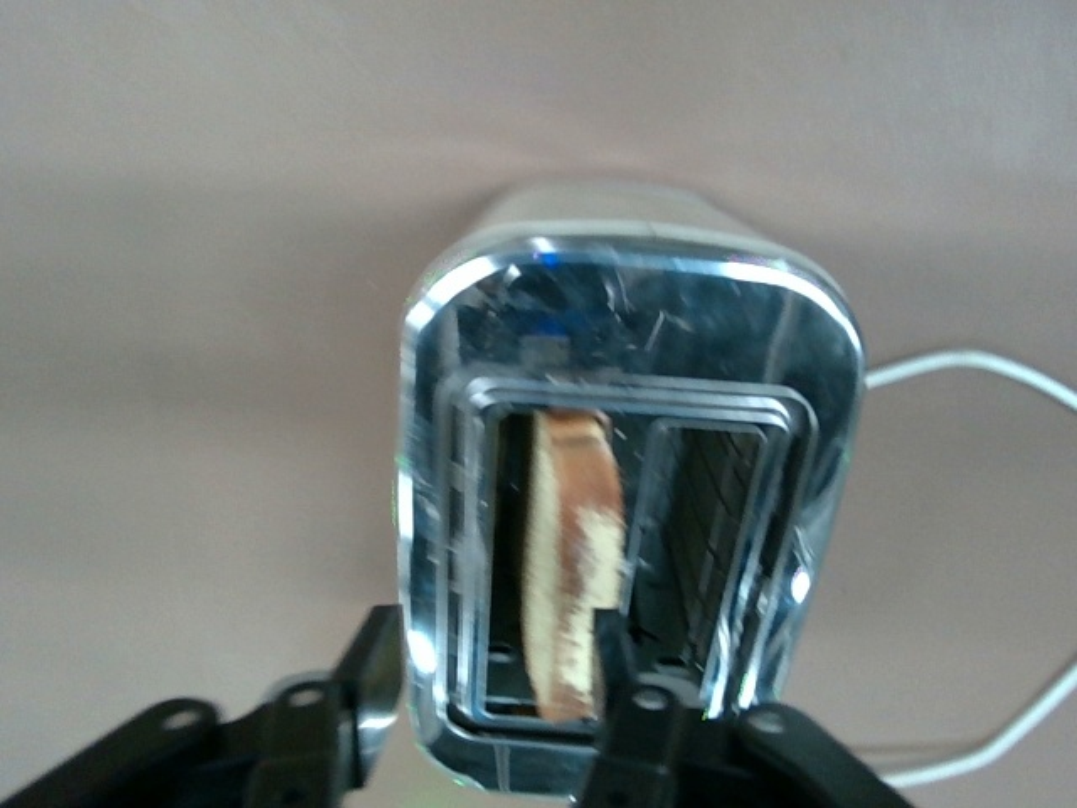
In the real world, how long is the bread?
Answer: approximately 99 millimetres
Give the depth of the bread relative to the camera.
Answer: approximately 186 millimetres
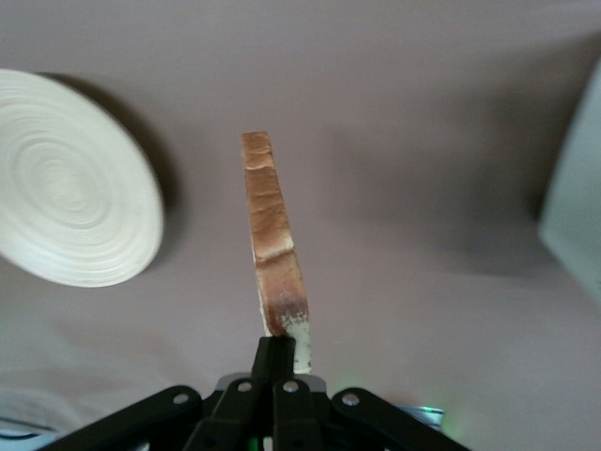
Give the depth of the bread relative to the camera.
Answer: approximately 151 millimetres
